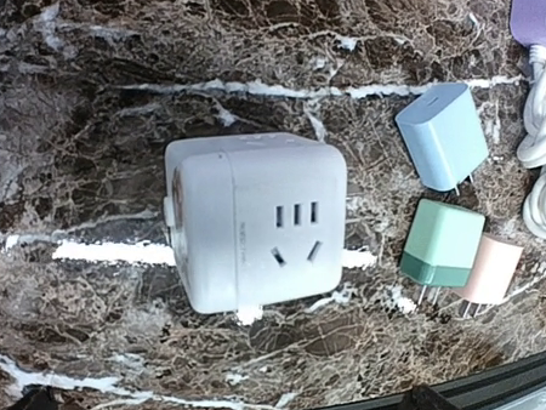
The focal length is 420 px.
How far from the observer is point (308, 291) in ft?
0.498

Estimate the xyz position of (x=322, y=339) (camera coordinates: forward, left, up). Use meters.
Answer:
(0.235, -0.030, -0.078)

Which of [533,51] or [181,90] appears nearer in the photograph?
[181,90]

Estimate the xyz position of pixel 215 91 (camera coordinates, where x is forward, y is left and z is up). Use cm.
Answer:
(17.5, 2.5, 4.9)

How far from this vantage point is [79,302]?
17.8cm

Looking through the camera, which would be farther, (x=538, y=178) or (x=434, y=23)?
(x=538, y=178)

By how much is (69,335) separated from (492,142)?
272 mm

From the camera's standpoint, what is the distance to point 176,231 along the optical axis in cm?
15.3

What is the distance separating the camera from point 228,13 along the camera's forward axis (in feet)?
0.550

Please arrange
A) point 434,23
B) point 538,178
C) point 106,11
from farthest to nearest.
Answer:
point 538,178 → point 434,23 → point 106,11

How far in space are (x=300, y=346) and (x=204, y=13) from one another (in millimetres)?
182

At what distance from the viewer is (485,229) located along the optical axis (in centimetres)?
26.4

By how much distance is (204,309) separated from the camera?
0.460ft

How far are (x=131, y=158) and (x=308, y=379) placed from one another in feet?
0.551

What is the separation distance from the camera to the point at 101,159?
0.165 m

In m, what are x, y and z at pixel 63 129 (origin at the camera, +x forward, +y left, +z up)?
(0.156, 0.087, 0.032)

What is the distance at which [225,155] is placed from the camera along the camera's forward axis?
131 mm

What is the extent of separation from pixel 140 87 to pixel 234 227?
77 millimetres

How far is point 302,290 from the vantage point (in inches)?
5.92

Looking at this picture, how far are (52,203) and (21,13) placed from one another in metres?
0.083

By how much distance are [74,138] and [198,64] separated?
6.2 cm

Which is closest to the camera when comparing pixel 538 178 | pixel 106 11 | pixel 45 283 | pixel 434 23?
pixel 106 11

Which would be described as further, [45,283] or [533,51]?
[533,51]
